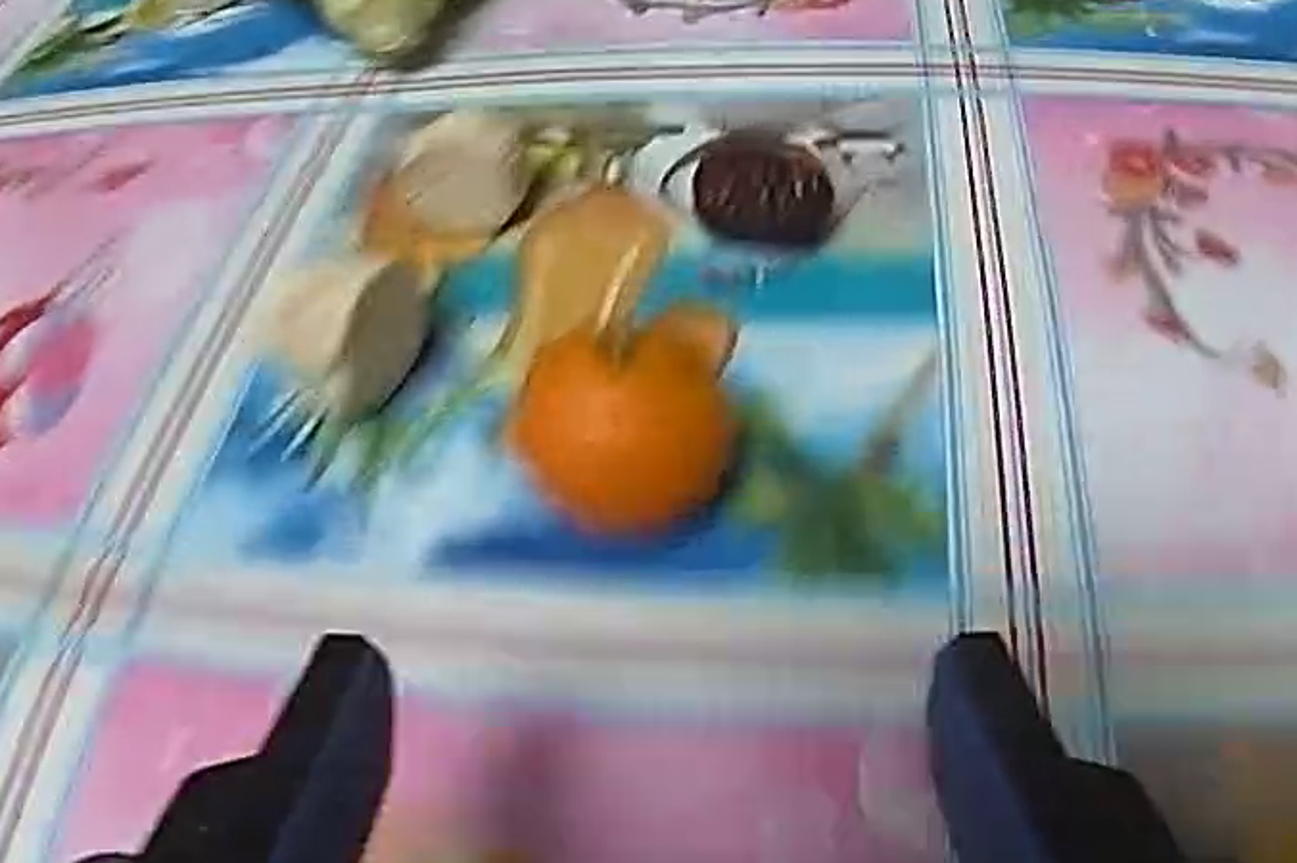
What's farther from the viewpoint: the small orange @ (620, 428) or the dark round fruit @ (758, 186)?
My answer is the dark round fruit.
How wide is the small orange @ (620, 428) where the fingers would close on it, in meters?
It measures about 0.031 meters.
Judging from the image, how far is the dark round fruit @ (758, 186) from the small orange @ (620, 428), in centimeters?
Looks like 6.9 centimeters.
